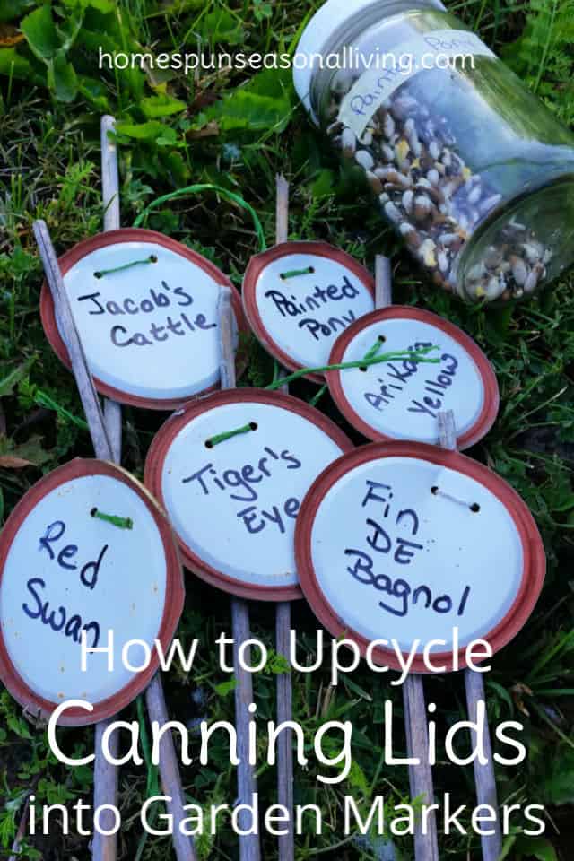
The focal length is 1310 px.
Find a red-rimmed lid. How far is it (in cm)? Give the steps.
Location: (417, 553)
Edge pixels: (299, 517), (539, 589)
Span in pixels = √((539 − 299)² + (589 − 517)²) = 251 px
True span ≈ 8.9 cm
Distance from the camera = focal length × true span ÷ span in pixels = 1310 × 8.9 ÷ 251 = 46.5 cm
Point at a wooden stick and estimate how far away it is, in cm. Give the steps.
Location: (73, 344)
Edge pixels: (39, 221), (107, 459)
Span in pixels = √((107 − 39)² + (459 − 221)²) = 248 px
True span ≈ 9.3 cm
Distance from the camera = focal length × true span ÷ span in pixels = 1310 × 9.3 ÷ 248 = 49.1 cm
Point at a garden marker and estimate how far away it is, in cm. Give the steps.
Location: (143, 316)
Edge pixels: (85, 240), (200, 393)
Span in pixels = √((200 − 85)² + (393 − 240)²) = 191 px
True span ≈ 7.5 cm
Distance from the camera = focal length × true span ÷ span in pixels = 1310 × 7.5 ÷ 191 = 51.4 cm
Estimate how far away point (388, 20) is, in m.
0.55
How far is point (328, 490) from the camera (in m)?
0.47
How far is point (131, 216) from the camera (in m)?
0.56
